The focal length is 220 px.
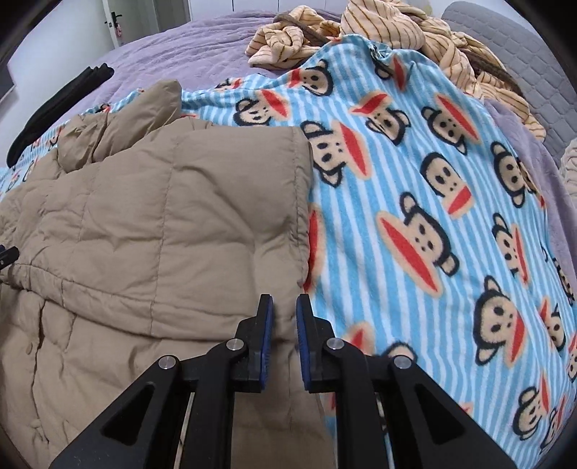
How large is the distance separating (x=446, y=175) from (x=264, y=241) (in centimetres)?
21.4

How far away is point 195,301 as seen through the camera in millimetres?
126

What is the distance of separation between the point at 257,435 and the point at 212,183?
169 millimetres

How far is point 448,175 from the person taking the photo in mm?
187

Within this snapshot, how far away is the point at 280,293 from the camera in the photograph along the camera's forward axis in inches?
5.13

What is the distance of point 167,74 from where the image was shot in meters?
0.35

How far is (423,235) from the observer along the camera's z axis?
16.0cm

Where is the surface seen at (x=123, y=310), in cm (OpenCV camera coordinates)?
(-10.0, 4.0, 10.9)

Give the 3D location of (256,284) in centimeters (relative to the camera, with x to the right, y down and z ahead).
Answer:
(-1.5, 2.3, 13.0)

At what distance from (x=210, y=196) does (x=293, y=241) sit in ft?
0.21

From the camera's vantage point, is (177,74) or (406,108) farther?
(177,74)

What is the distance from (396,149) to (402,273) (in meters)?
0.14

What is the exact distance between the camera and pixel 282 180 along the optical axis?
0.15m

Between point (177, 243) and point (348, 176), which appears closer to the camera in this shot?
point (177, 243)

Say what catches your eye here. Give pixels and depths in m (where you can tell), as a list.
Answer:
- blanket (415, 217): 0.167 m
- jacket (162, 217): 0.137 m
- grey padded headboard (505, 54)

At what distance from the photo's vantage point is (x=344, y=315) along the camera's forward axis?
14.7cm

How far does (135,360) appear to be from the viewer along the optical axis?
0.11 metres

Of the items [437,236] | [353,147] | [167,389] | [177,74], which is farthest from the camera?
[177,74]
